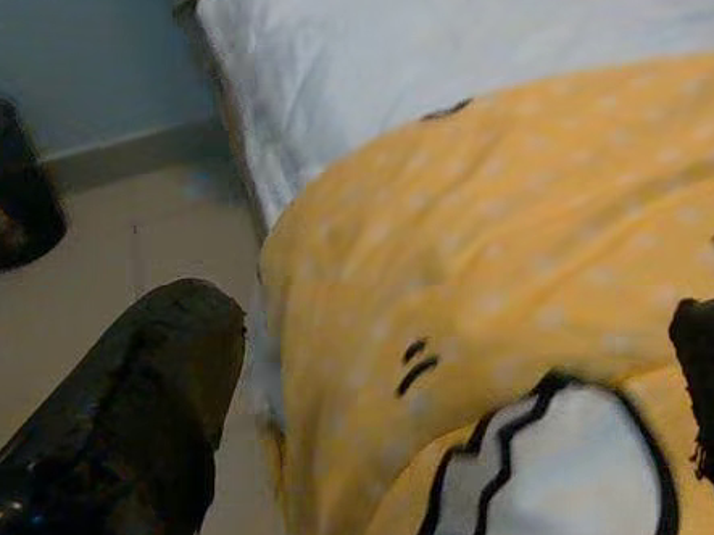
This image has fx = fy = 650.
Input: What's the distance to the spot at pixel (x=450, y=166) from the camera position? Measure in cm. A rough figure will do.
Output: It's roughly 33 cm from the lens.
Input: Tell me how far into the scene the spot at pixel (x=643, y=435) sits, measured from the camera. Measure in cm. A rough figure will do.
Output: Roughly 20 cm.
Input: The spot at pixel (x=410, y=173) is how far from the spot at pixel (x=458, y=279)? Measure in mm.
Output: They're about 92 mm apart.
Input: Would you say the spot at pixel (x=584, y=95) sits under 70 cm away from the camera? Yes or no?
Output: Yes.
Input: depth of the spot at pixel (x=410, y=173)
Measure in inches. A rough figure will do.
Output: About 14 in from the camera.
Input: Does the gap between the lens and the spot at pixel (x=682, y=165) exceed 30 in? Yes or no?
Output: No.
